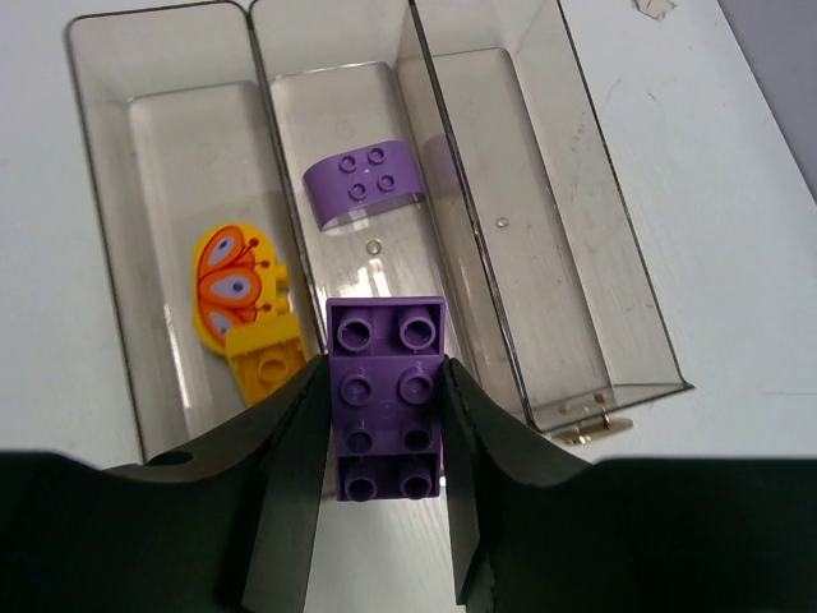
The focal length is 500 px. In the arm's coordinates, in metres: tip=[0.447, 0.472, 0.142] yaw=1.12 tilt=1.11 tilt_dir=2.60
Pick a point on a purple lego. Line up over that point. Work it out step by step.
Purple lego: at (387, 356)
Spot straight below the gripper: (387, 369)
Gap right in the picture ≈ -0.001 m
Gap up in the picture ≈ 0.003 m
Picture right, in the arm's axes = (cos(yaw), sin(yaw)) = (cos(1.12), sin(1.12)) = (0.436, 0.900)
Picture up, in the arm's axes = (-sin(yaw), cos(yaw)) = (-0.900, 0.436)
Move = gap right · picture right + gap up · picture up = -0.001 · (0.436, 0.900) + 0.003 · (-0.900, 0.436) = (-0.003, 0.000) m
Goal = tip + move = (0.447, 0.472) + (-0.003, 0.000) = (0.444, 0.472) m
Distance to move = √((-0.003)² + 0.000²) = 0.003 m
Already lined up (within 0.02 m)? 0.003 < 0.02, so yes
